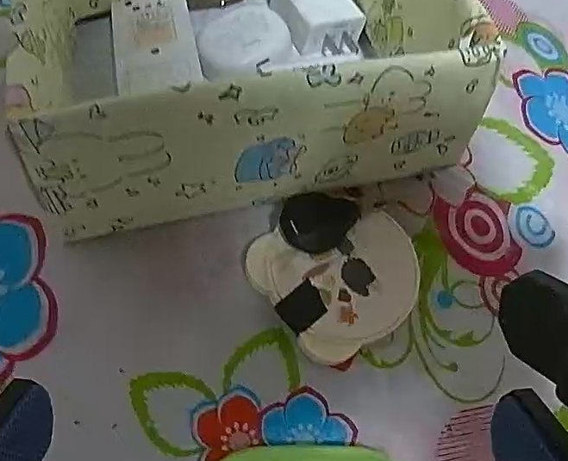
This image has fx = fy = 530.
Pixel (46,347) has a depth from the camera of 21.8 cm.
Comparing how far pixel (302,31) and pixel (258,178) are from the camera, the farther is pixel (302,31).
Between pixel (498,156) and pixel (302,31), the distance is 13.7 cm.
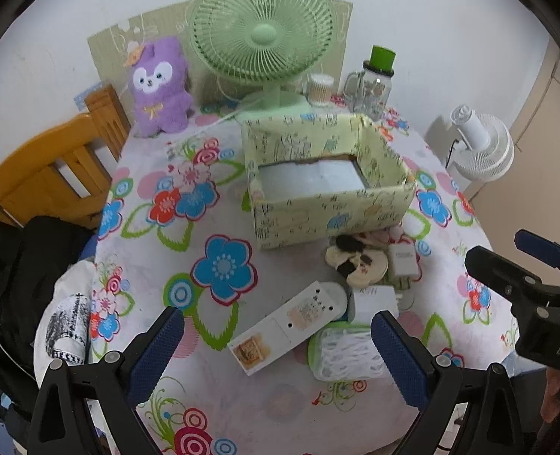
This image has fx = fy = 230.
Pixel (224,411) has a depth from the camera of 19.0 cm.
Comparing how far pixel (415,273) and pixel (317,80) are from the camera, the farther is pixel (317,80).
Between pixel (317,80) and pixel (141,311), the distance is 55.9 cm.
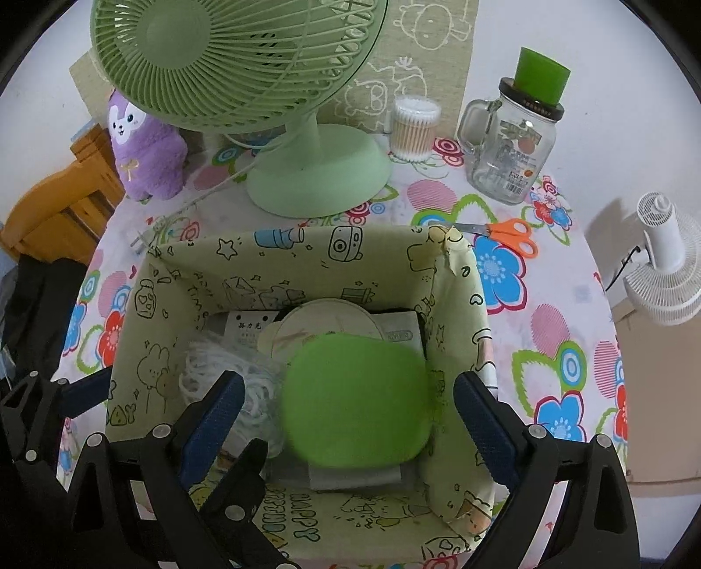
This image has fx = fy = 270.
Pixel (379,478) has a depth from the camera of 13.6 cm.
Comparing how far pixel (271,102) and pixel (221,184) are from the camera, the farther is pixel (221,184).
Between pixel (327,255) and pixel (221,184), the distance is 25.2 cm.
